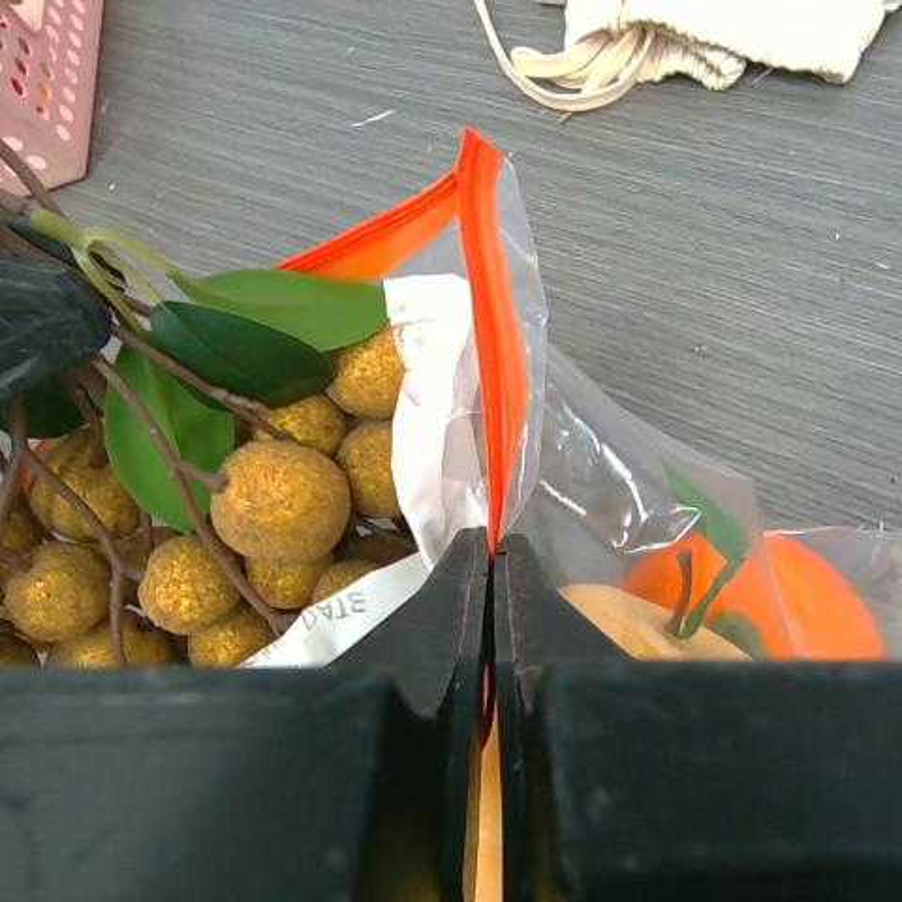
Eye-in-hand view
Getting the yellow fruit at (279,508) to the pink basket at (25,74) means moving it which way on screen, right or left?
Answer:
left
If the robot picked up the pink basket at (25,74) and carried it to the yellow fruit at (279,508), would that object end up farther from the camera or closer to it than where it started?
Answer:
closer
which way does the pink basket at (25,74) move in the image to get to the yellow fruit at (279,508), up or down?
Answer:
down
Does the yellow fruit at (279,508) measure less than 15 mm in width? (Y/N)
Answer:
N
